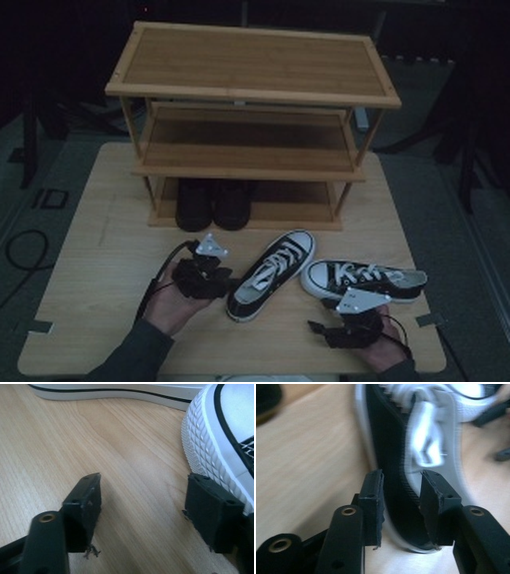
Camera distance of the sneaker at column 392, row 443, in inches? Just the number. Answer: 6.3
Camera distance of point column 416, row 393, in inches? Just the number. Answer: 6.2
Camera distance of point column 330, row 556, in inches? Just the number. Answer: 2.0
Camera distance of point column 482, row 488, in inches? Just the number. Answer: 8.1
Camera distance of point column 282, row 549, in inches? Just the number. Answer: 2.2
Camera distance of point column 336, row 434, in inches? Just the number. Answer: 7.9
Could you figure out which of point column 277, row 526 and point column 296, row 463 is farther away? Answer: point column 296, row 463
